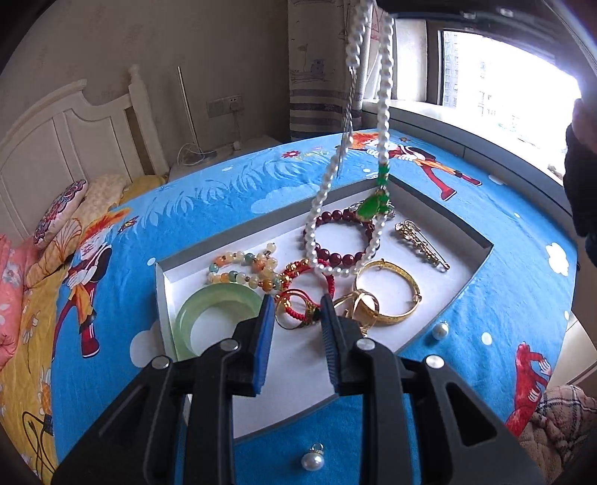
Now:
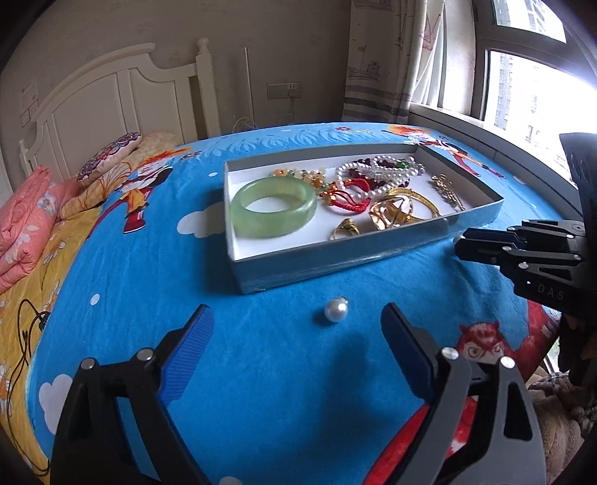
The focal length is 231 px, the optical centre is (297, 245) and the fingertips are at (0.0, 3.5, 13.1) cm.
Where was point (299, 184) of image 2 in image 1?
[244, 293]
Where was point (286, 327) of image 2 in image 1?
[269, 475]
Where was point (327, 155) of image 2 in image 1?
[275, 221]
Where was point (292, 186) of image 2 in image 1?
[237, 294]
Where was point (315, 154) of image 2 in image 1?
[261, 223]
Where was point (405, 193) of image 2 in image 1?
[376, 266]
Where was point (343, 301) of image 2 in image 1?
[318, 452]
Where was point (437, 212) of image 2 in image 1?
[416, 286]
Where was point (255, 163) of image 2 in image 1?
[190, 256]
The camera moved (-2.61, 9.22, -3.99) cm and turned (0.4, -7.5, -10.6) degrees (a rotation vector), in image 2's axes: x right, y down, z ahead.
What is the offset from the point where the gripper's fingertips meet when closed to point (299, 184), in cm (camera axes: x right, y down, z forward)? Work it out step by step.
Match in image 1: (244, 293)
Lens distortion: small
Corrected for the turn = (244, 293) rotated by (-0.4, 7.5, 10.6) degrees = (267, 286)
Parallax in y = 286 − 184 = 102 px
Pixels from centre = 286 − 245 = 41 px
Depth = (focal length × move down − pixels from centre × move ahead) / parallax = (231 × 9.22 − 41 × (-3.99)) / 102 = (2129.82 − (-163.59)) / 102 = 2293.41 / 102 = 22.5 cm
Right of the camera ≈ 0.2 cm
Down from the camera ≈ -6.1 cm
Offset = (right, down, depth) − fingertips = (0.2, -6.1, 22.5) − (0.0, 3.5, 13.1) = (0.2, -9.6, 9.4) cm
If I closed now, would that point be between the fingertips? no
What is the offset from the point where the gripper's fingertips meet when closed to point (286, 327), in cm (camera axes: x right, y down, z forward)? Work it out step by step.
Match in image 1: (269, 475)
Lens distortion: too large to triangulate
Depth ≈ 13.0 cm
Right of the camera ≈ -0.7 cm
Down from the camera ≈ 4.8 cm
Offset = (right, down, depth) − fingertips = (-0.7, 4.8, 13.0) − (0.0, 3.5, 13.1) = (-0.7, 1.3, -0.1) cm
If I closed now, would that point be between the fingertips? maybe
